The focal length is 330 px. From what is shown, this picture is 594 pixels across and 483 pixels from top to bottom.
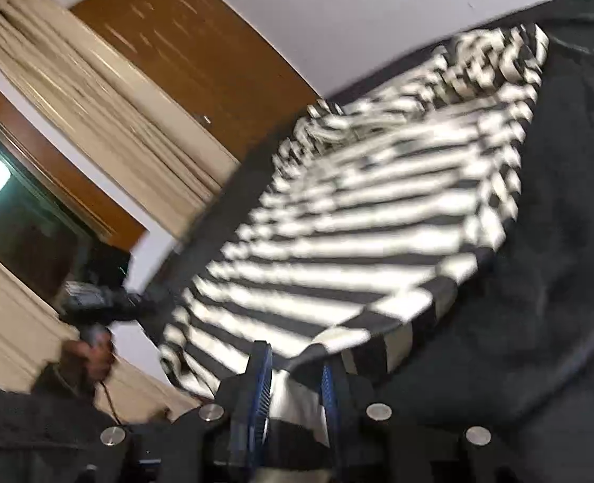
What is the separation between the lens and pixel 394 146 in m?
0.319

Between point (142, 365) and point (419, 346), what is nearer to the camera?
point (419, 346)

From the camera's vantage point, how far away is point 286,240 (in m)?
0.350

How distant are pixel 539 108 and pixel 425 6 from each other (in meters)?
1.539

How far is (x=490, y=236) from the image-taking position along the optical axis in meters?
0.158

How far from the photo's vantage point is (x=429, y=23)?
50.59 inches

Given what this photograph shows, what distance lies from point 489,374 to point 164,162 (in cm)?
138.6

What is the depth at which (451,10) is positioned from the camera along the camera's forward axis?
116.0cm

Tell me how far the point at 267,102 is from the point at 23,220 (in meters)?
1.431

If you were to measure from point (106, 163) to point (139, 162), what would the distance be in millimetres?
150

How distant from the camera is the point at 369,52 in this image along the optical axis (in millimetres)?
1616

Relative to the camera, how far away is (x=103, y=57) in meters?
1.056

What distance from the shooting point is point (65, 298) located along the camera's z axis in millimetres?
332

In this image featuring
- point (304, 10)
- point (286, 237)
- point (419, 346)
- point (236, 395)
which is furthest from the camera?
point (304, 10)

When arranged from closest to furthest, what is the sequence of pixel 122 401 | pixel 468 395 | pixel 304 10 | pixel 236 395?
pixel 236 395
pixel 468 395
pixel 122 401
pixel 304 10

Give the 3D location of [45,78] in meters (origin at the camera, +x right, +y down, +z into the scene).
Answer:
(-1.059, -0.720, 0.950)

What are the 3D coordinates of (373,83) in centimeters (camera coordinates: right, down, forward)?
(15.0, -31.5, 58.3)

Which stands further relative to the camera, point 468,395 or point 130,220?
point 130,220

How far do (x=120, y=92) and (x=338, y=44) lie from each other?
122.8cm

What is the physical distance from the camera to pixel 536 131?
184 millimetres

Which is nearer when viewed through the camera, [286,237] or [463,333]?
[463,333]

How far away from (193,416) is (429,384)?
0.109 meters

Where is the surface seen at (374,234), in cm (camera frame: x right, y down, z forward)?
(5.9, -0.6, 24.7)
